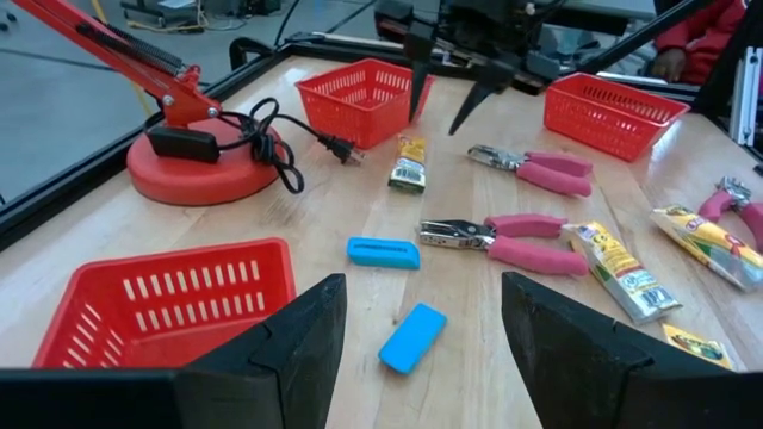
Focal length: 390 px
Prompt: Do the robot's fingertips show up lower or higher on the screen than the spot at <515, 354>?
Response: higher

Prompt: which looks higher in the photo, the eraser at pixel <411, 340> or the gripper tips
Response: the gripper tips

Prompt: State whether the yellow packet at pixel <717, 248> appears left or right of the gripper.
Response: right

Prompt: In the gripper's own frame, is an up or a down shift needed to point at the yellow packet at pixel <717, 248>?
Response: down

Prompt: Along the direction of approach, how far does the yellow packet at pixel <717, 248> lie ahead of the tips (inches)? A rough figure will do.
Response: approximately 8 in

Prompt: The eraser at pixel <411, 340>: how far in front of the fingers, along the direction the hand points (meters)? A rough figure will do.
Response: approximately 0.11 m

